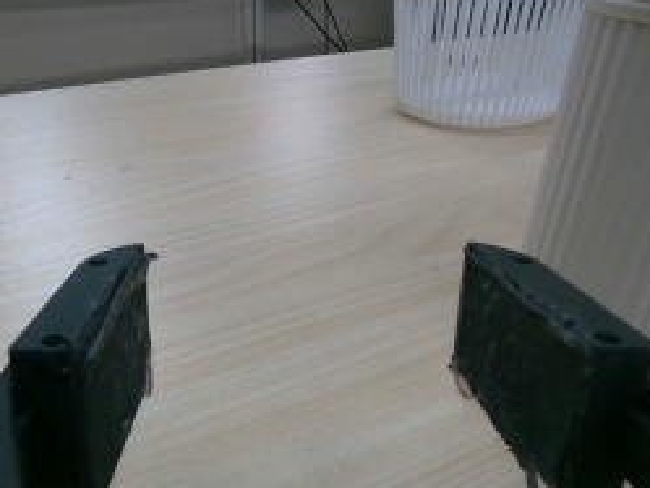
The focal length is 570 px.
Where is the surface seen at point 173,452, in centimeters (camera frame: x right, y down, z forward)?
(-4.5, 6.2, 16.5)

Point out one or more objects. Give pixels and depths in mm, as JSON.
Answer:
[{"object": "basket", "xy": [489, 43], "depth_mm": 373}]

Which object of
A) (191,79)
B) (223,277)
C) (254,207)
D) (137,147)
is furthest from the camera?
(191,79)

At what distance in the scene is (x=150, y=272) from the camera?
0.244 m

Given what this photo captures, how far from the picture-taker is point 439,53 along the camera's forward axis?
0.389 m

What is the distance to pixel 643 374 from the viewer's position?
0.074 m

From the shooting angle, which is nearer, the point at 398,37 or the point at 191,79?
the point at 398,37

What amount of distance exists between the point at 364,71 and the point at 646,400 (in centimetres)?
51.3

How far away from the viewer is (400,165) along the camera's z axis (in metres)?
0.357

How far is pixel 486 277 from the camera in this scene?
97mm

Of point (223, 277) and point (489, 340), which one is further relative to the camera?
point (223, 277)

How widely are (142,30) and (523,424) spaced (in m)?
1.666

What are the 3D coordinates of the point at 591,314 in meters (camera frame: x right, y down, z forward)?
(0.035, 0.009, 0.080)

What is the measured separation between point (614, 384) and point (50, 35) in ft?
5.363

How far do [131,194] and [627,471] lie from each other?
0.920 ft

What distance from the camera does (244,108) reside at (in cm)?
44.4

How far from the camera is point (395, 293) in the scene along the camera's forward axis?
0.241 metres

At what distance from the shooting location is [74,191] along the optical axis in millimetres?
307
